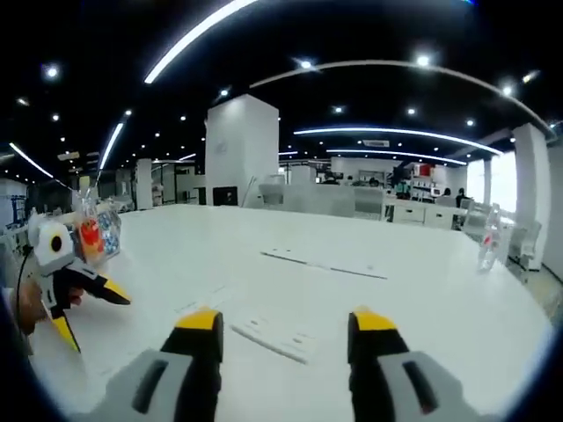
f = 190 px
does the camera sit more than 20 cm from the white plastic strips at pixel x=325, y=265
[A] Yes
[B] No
[A] Yes

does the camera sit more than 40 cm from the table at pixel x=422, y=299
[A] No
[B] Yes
[A] No

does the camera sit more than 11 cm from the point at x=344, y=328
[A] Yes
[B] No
[A] Yes

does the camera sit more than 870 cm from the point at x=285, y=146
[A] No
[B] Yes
[A] No

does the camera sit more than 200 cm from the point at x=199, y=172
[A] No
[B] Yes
[B] Yes

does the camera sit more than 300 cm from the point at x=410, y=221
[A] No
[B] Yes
[A] No

